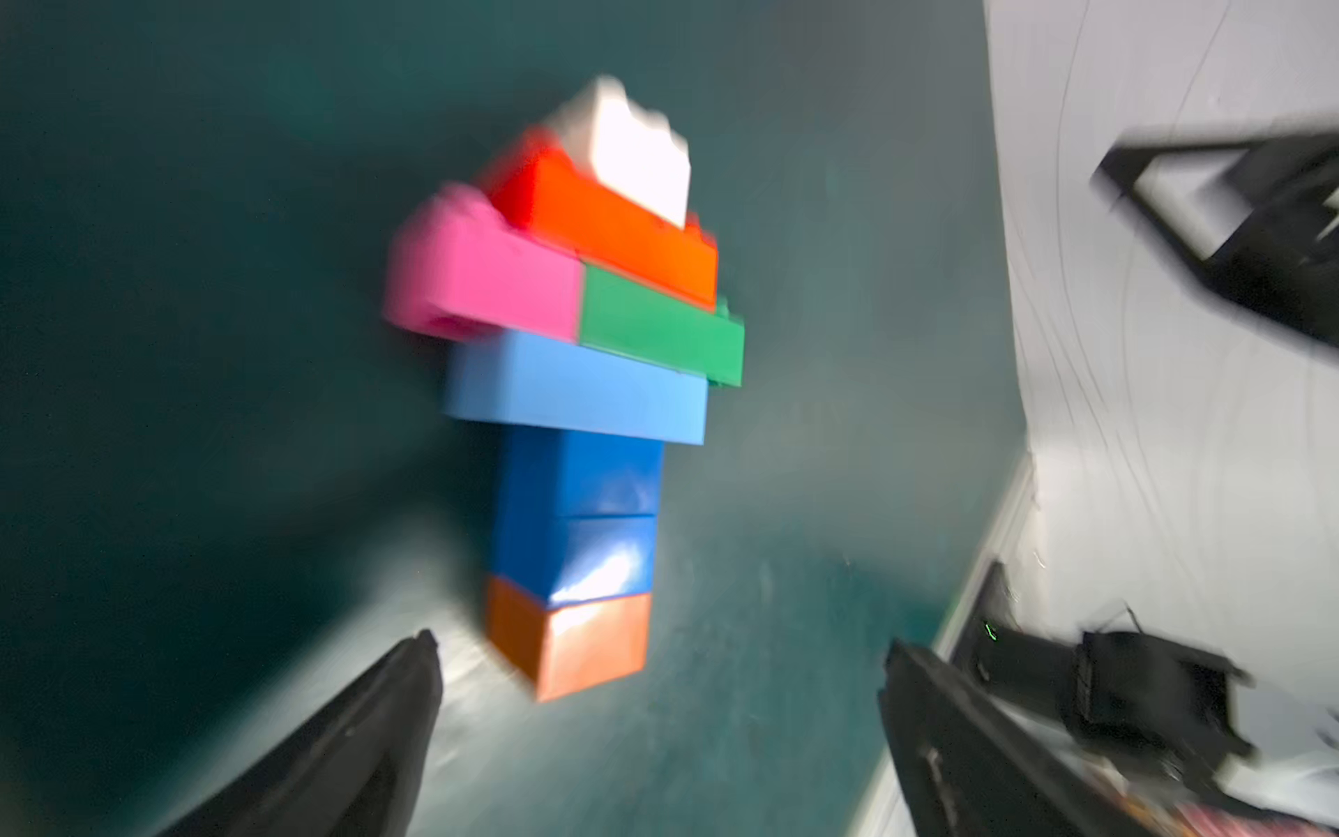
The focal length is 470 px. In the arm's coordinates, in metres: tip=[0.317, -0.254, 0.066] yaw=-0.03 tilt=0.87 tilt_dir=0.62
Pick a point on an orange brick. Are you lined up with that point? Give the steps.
Orange brick: pixel (579, 646)
Spot straight below the gripper: (598, 634)
Offset right in the picture ≈ -0.005 m
Offset up in the picture ≈ -0.002 m
Picture right, in the arm's axes = (cos(yaw), sin(yaw)) = (cos(-0.03), sin(-0.03)) = (1.000, -0.030)
Picture up, in the arm's axes = (-sin(yaw), cos(yaw)) = (0.030, 1.000)
Move = offset right × picture right + offset up × picture up = -0.005 × (1.000, -0.030) + (-0.002) × (0.030, 1.000) = (-0.005, -0.002) m
Target = tip + move = (0.317, -0.254) + (-0.005, -0.002) = (0.312, -0.256) m
Length of the move = √((-0.005)² + (-0.002)²) = 0.005 m
Lined up (within 0.02 m)? 0.005 < 0.02, so yes
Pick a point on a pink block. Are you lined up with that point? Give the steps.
Pink block: pixel (476, 280)
Spot straight below the gripper: (598, 634)
Offset right in the picture ≈ -0.032 m
Offset up in the picture ≈ 0.073 m
Picture right, in the arm's axes = (cos(yaw), sin(yaw)) = (cos(-0.03), sin(-0.03)) = (1.000, -0.030)
Picture up, in the arm's axes = (-sin(yaw), cos(yaw)) = (0.030, 1.000)
Move = offset right × picture right + offset up × picture up = -0.032 × (1.000, -0.030) + 0.073 × (0.030, 1.000) = (-0.030, 0.074) m
Target = tip + move = (0.317, -0.254) + (-0.030, 0.074) = (0.287, -0.180) m
Length of the move = √((-0.030)² + 0.074²) = 0.080 m
Lined up (within 0.02 m)? 0.080 ≥ 0.02, so no
